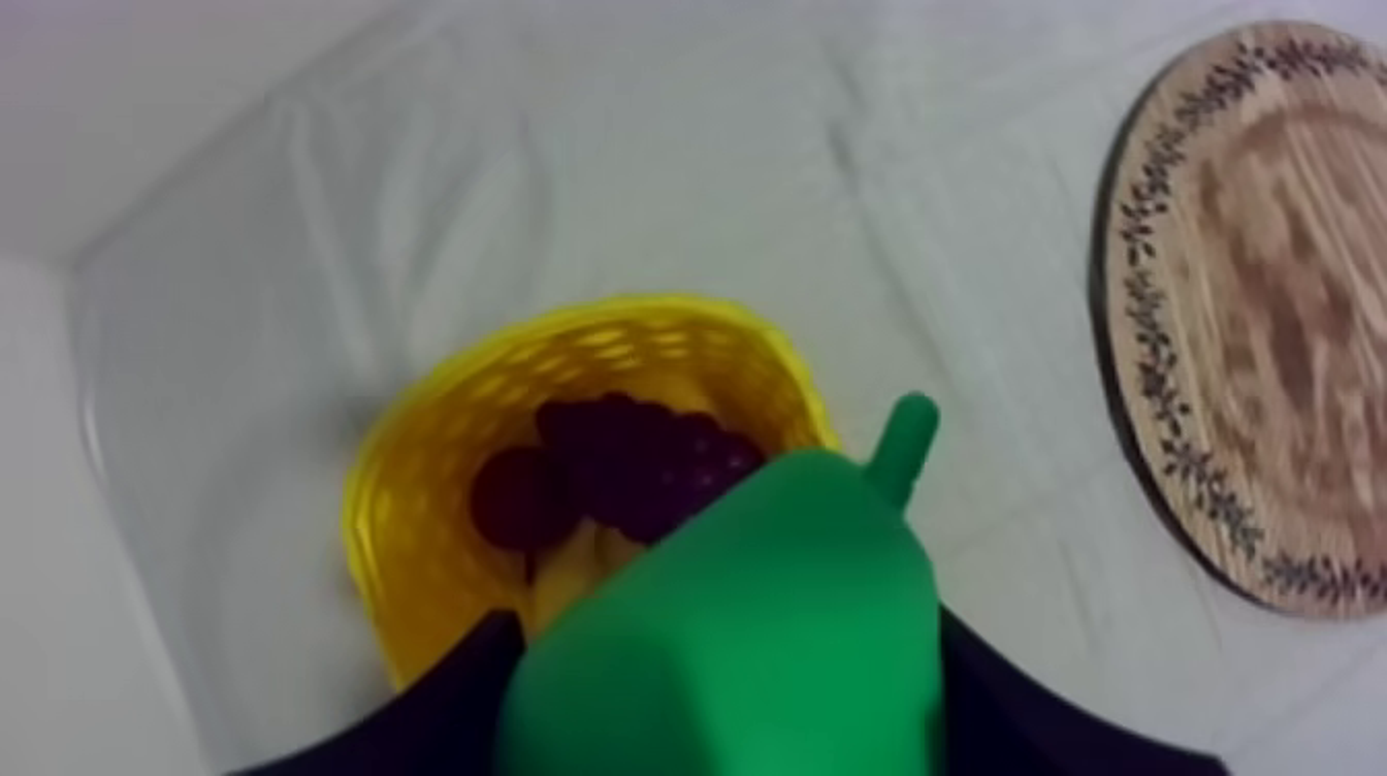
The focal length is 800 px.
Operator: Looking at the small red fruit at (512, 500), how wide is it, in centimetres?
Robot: About 4.2 centimetres.
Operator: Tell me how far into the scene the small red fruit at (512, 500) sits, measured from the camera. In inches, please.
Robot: Roughly 13.8 inches from the viewpoint.
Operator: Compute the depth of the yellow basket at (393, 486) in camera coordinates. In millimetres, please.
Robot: 303 millimetres, roughly.
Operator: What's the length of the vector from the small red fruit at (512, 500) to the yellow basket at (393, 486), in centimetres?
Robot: They're about 6.2 centimetres apart.
